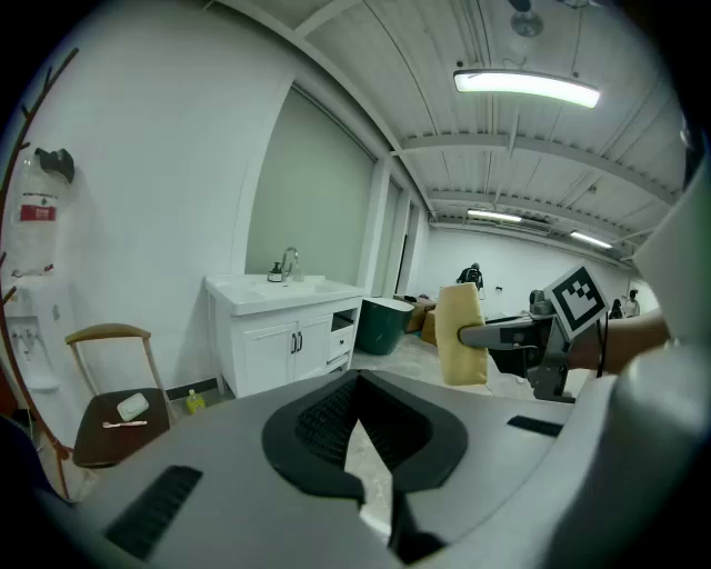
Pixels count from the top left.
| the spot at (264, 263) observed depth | 4.1ft |
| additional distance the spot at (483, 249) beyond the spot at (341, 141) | 8.4ft |
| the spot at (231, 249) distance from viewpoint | 3.0ft |
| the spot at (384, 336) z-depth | 5.7ft |
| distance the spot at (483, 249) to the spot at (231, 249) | 18.7ft |
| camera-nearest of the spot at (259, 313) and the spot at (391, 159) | the spot at (259, 313) |
